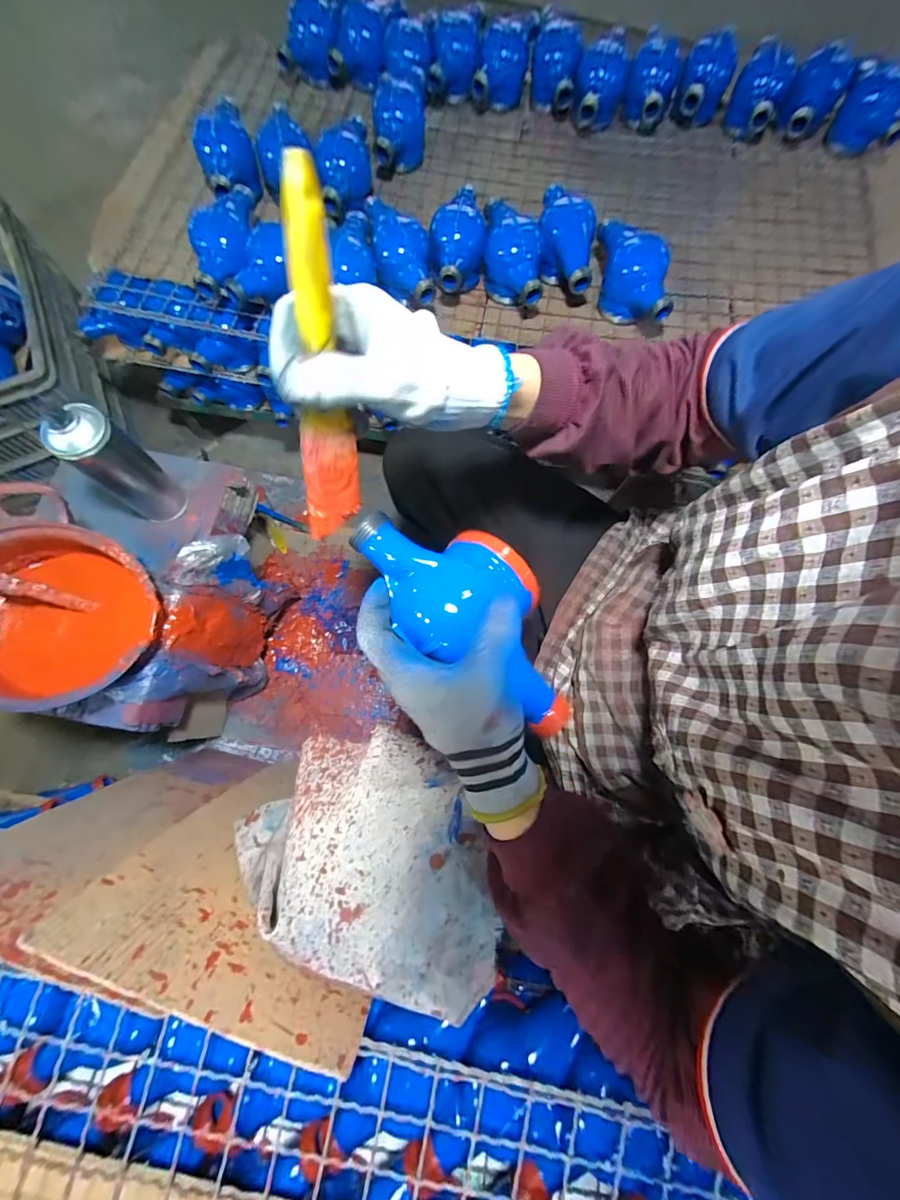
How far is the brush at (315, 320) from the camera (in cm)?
22.2
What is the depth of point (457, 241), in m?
0.583
